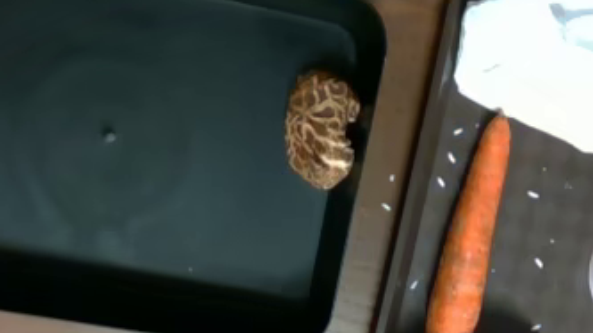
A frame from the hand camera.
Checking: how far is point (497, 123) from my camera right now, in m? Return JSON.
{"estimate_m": 0.317}
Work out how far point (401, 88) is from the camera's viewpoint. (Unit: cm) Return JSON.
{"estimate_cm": 32.7}
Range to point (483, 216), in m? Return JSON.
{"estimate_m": 0.312}
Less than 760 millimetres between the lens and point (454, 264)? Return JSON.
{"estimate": true}
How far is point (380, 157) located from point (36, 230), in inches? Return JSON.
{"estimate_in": 7.7}
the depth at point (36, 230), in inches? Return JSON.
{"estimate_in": 12.9}
